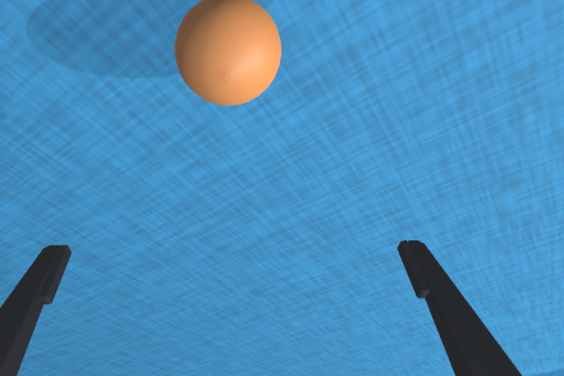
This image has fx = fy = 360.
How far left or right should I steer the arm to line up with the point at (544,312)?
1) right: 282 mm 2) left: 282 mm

1

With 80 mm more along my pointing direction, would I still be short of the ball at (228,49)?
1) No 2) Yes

1

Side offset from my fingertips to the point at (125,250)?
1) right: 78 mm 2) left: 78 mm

2

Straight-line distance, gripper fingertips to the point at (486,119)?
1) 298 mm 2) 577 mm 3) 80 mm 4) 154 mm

4

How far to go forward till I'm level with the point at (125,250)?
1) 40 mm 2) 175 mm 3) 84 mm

3

